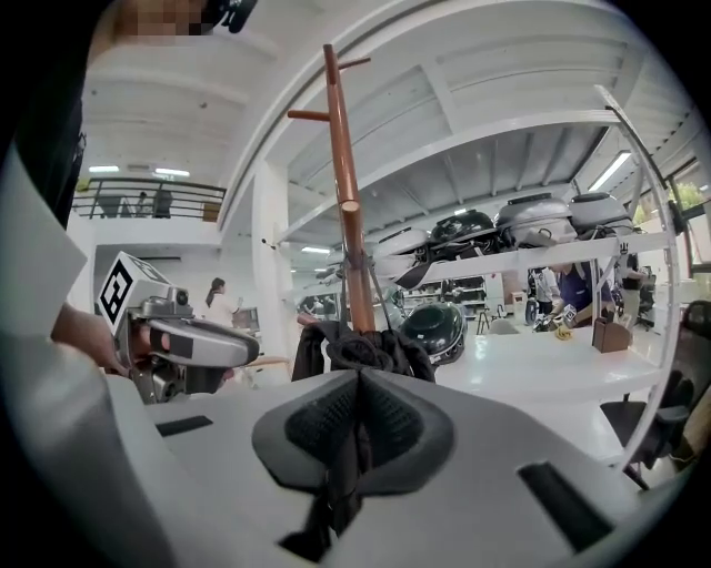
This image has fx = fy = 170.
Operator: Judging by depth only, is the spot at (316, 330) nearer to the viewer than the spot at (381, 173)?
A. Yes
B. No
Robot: A.
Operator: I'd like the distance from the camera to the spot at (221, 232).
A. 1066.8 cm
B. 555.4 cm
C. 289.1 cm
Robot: C.
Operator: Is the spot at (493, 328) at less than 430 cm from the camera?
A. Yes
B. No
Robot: A.
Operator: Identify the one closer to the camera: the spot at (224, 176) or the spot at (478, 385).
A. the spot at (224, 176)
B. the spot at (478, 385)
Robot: B.
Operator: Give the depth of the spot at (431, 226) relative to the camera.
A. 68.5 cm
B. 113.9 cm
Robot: B.
